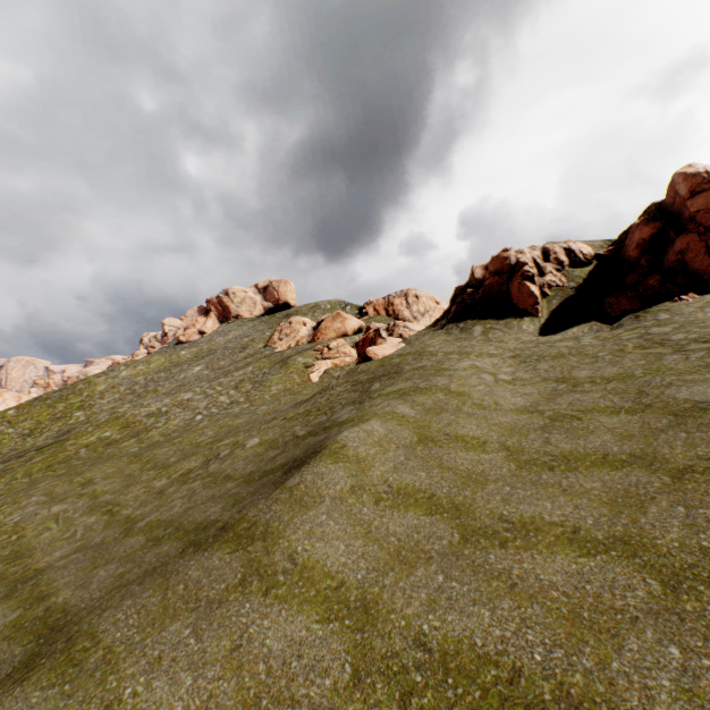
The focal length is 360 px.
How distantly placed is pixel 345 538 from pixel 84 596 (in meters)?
6.83

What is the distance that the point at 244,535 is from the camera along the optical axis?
8.22m

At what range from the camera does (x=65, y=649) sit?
21.1 feet

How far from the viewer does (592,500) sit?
23.8 feet

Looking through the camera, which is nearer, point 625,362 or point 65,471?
point 625,362

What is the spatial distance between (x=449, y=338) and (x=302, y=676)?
73.5 feet

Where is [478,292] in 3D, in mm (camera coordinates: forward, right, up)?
(28935, 9811, 4990)

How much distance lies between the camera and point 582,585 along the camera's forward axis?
528cm

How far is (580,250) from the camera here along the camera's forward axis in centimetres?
2679

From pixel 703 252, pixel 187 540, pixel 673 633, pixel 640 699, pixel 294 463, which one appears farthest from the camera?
pixel 703 252

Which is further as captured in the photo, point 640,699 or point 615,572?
point 615,572

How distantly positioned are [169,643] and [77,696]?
1.22 metres

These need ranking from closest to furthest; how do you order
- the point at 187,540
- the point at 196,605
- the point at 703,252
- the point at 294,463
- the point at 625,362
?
the point at 196,605 < the point at 187,540 < the point at 294,463 < the point at 625,362 < the point at 703,252

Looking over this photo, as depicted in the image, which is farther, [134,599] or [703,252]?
[703,252]

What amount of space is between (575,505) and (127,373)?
7854 cm

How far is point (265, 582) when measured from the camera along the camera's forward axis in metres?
6.63

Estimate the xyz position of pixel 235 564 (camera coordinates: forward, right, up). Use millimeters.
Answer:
(7376, -2435, -4271)

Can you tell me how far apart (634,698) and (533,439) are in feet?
24.0

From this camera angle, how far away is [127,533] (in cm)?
1273

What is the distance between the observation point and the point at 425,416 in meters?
13.1

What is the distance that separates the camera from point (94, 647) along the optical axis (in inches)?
242

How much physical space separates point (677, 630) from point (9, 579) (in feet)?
59.3

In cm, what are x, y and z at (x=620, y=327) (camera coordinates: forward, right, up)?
(1998, 1462, 151)
